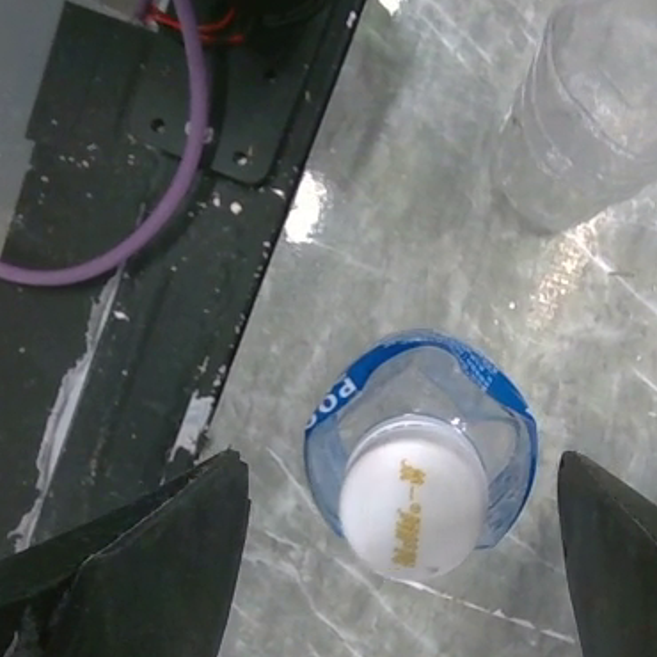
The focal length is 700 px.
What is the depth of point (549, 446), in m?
0.351
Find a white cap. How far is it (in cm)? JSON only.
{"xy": [414, 490], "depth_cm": 13.5}
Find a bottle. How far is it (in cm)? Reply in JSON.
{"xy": [421, 437], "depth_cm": 13.5}
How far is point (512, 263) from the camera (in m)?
0.341
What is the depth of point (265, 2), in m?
0.304
